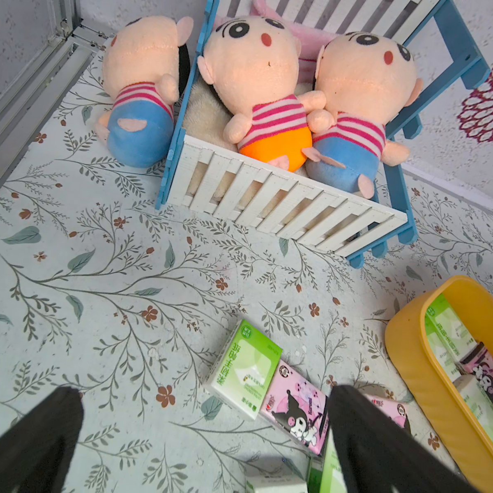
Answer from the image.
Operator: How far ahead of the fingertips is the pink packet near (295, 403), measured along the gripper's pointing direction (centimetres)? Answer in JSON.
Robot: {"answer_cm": 11.6}
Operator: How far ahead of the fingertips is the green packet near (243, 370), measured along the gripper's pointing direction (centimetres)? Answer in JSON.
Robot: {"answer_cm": 12.2}
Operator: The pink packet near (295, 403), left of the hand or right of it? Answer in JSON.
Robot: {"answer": "right"}
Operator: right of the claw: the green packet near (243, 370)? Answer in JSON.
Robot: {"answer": true}
